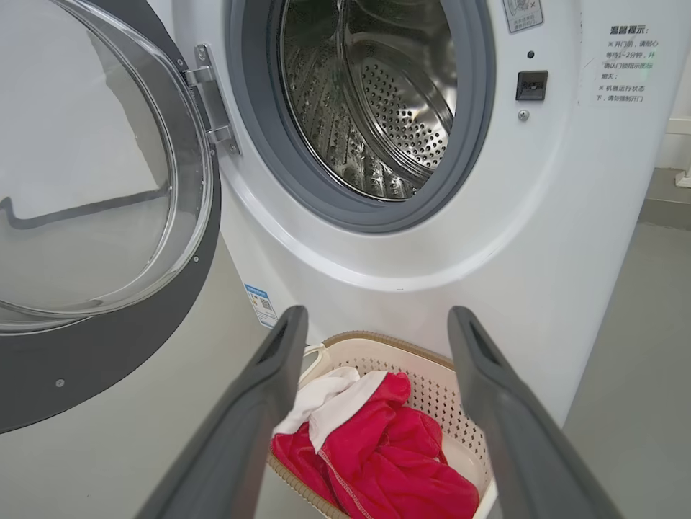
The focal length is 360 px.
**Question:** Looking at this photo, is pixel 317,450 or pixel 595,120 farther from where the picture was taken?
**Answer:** pixel 317,450

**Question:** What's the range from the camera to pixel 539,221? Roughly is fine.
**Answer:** 12 inches

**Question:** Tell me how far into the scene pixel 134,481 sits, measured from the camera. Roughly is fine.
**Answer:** 22 inches

